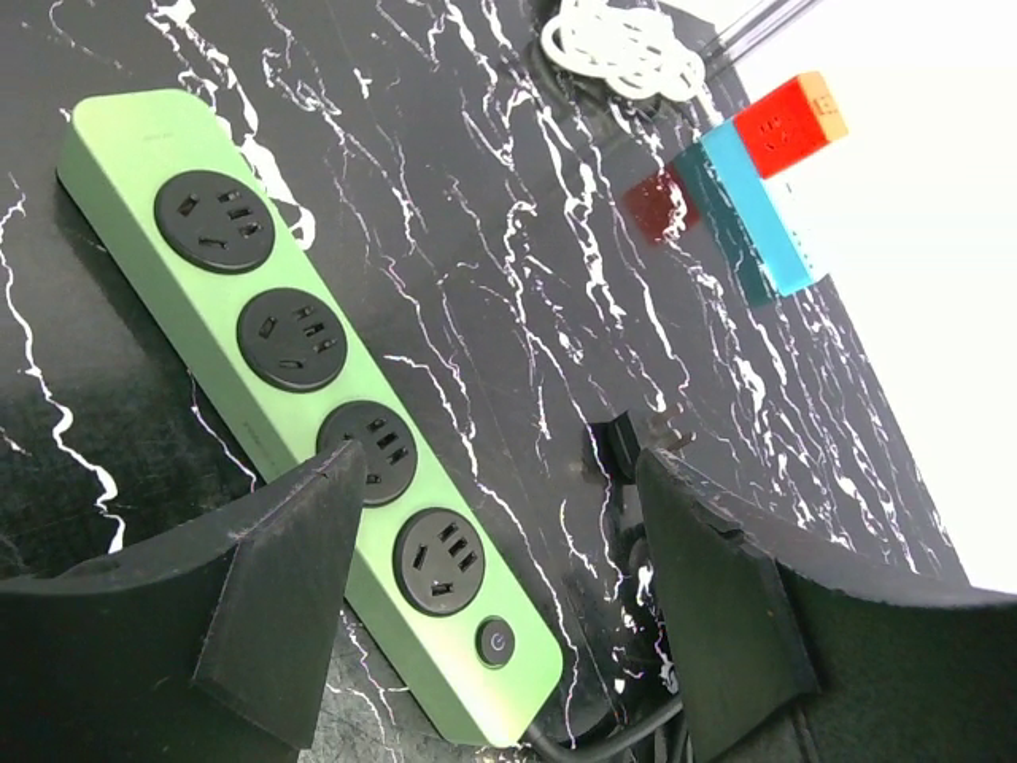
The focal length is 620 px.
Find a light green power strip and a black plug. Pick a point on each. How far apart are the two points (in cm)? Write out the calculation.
Light green power strip: pixel (132, 142), depth ≈ 19.0 cm
Black plug: pixel (641, 428), depth ≈ 32.5 cm
Gap across the image ≈ 21.0 cm
Depth gap = 32.5 - 19.0 = 13.5 cm
Distance = sqrt(gap across the image^2 + depth gap^2) = sqrt(21.0^2 + 13.5^2) = 25.0 cm
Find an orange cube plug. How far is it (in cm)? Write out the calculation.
Location: (796, 120)
Opposite edges: (772, 91), (808, 156)
Apparent size = sqrt((808 - 772)^2 + (156 - 91)^2) = 74 px
Physical size ≈ 6.0 cm
Depth = focal length * physical size / apparent size = 620 * 6.0 / 74 = 50.3 cm
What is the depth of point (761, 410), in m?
0.457
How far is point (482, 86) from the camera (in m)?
0.363
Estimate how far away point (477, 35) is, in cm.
37.6
